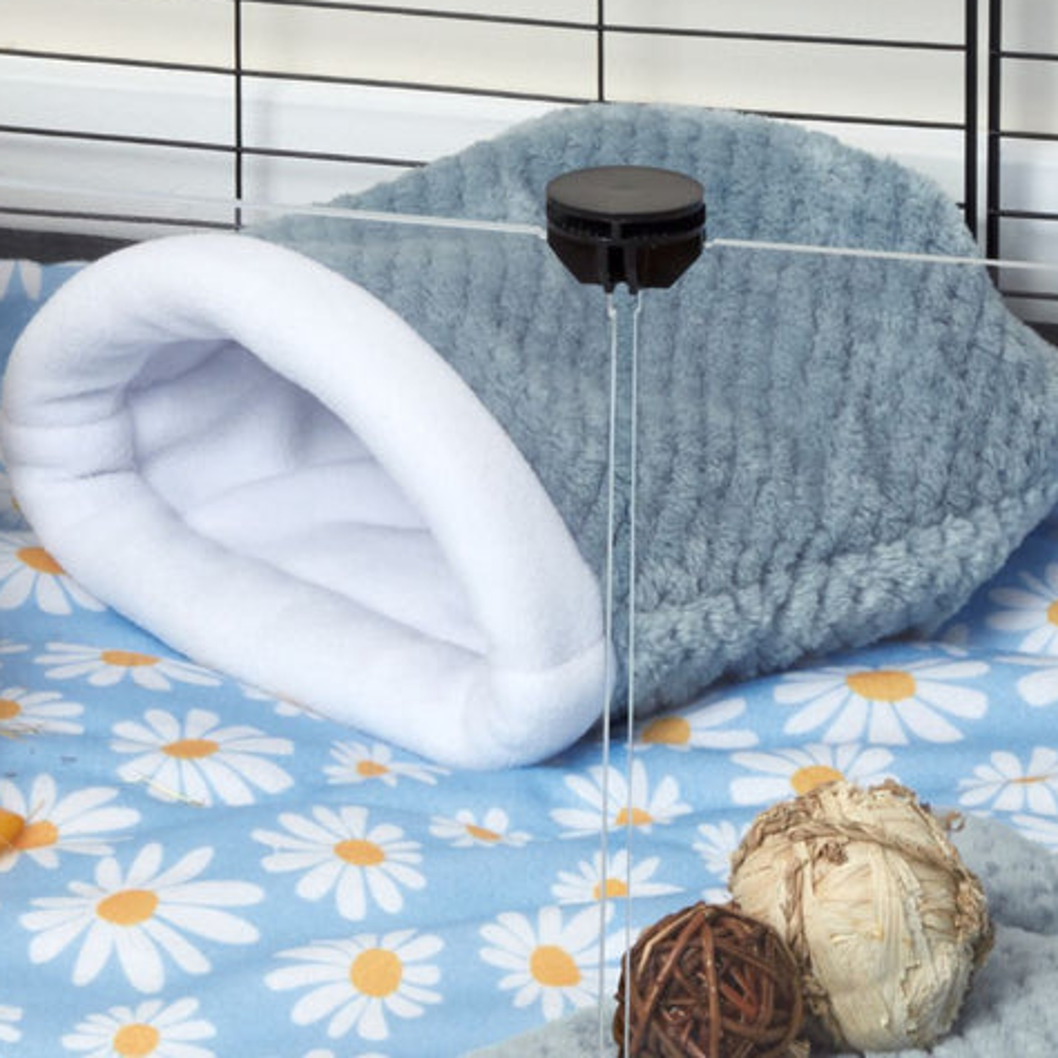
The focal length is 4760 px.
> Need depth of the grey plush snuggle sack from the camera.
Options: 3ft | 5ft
5ft
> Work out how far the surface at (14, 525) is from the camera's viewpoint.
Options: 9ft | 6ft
6ft
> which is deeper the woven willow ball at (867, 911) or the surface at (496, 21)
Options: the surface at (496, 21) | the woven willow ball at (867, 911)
the surface at (496, 21)
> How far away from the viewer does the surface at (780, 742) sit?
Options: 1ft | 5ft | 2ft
5ft
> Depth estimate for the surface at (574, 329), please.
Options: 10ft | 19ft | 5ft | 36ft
5ft
